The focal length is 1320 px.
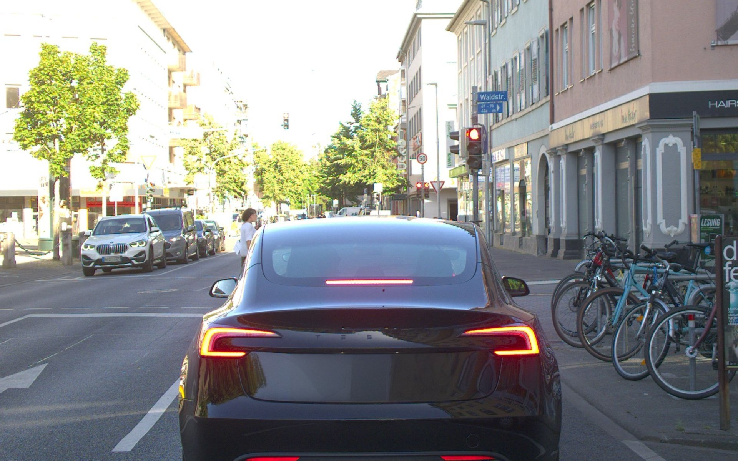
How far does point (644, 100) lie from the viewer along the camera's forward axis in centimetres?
2880

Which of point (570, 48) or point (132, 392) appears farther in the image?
point (570, 48)

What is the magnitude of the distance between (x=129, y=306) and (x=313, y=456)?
614 inches

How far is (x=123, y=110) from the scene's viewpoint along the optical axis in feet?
170

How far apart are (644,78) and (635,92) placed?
0.93m

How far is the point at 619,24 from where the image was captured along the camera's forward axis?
103 ft

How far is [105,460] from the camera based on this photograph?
8.02 meters

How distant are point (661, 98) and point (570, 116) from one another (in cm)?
1155

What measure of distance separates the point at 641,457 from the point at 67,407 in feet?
15.0

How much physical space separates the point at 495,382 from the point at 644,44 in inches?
953

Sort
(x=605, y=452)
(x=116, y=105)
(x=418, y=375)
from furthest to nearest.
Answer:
(x=116, y=105)
(x=605, y=452)
(x=418, y=375)

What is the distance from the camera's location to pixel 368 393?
18.8ft

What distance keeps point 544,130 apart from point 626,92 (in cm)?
1292

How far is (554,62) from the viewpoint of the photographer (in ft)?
138

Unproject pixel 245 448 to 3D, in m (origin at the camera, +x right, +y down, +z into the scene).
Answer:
(-0.53, 0.98, 5.80)

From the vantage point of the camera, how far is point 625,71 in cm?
3099

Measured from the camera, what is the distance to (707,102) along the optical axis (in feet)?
88.1

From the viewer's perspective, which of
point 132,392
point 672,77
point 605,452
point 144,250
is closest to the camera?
point 605,452

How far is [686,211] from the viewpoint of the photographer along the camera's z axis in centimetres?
2704

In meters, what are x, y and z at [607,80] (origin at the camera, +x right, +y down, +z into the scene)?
(6.06, -3.62, 33.09)

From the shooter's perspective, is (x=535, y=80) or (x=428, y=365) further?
(x=535, y=80)

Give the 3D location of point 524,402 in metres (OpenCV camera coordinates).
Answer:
(0.68, 0.76, 5.69)

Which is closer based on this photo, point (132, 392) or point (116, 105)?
point (132, 392)
